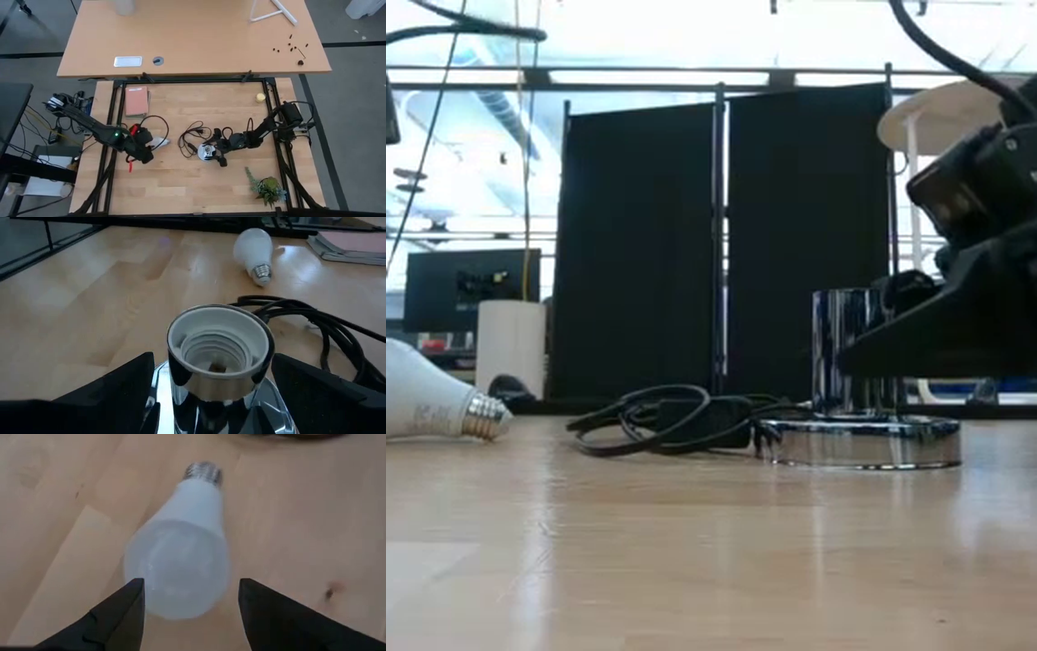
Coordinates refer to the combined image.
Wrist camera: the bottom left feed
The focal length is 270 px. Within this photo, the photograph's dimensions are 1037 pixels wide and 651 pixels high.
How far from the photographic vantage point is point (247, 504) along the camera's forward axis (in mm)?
189

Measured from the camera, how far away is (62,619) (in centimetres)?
16.6

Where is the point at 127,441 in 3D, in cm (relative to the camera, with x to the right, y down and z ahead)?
(-5.0, -7.6, 19.7)

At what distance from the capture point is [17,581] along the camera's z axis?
170 mm

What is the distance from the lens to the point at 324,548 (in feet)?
0.60

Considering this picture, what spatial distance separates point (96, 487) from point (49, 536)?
0.05m

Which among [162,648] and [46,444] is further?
[46,444]

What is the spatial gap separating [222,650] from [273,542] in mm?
77

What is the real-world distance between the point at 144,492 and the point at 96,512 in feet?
0.12

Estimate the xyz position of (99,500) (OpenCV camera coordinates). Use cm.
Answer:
(-6.7, -3.0, 18.6)

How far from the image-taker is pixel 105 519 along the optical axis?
0.18 metres

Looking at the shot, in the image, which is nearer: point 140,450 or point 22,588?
point 22,588

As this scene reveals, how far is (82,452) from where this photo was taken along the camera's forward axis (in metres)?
0.19

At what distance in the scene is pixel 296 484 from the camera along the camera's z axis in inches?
7.65

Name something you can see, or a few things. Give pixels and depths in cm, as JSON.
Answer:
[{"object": "white lightbulb", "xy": [181, 551], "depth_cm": 12.3}]

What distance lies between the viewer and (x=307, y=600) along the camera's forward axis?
0.577ft

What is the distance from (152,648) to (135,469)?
124 mm
